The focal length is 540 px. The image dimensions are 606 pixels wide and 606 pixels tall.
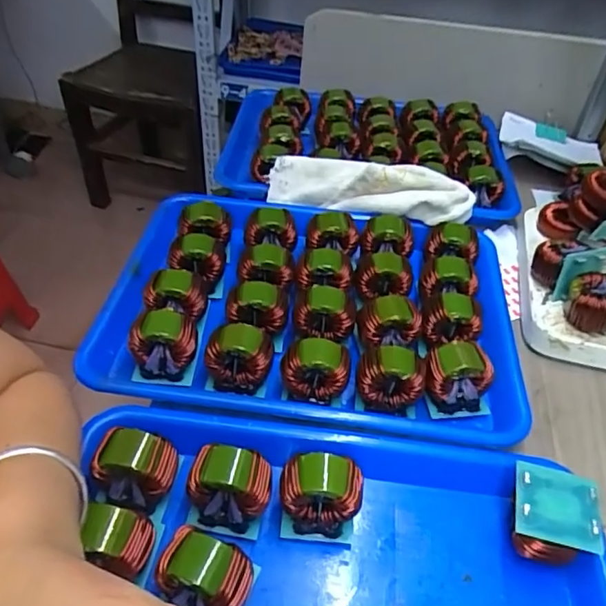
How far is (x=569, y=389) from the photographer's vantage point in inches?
17.36

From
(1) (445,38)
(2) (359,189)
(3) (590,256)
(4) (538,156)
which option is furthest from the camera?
(1) (445,38)

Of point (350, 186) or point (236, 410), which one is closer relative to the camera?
point (236, 410)

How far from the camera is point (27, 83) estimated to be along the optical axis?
2.120 m

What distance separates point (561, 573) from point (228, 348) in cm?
25.4

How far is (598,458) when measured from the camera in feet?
1.292

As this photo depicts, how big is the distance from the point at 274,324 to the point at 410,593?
0.209 m

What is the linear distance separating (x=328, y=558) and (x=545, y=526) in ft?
0.417

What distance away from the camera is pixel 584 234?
0.512 meters

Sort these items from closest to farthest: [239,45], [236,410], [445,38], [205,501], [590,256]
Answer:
[205,501], [236,410], [590,256], [445,38], [239,45]

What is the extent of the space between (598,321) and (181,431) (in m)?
0.338

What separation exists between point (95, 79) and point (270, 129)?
3.810 feet

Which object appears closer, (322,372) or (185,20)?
(322,372)

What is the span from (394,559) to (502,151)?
51.5 cm

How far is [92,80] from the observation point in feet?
5.118

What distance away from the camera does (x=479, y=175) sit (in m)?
0.578

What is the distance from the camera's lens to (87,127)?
1725 millimetres

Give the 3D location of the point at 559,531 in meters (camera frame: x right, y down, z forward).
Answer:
(0.145, 0.129, 0.301)

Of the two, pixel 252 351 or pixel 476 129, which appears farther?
pixel 476 129

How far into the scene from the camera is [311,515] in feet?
1.063

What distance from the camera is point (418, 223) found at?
534mm

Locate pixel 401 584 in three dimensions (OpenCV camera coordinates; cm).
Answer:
(5.9, 16.8, 31.5)

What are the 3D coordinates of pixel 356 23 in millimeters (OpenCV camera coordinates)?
(71, -368, 720)
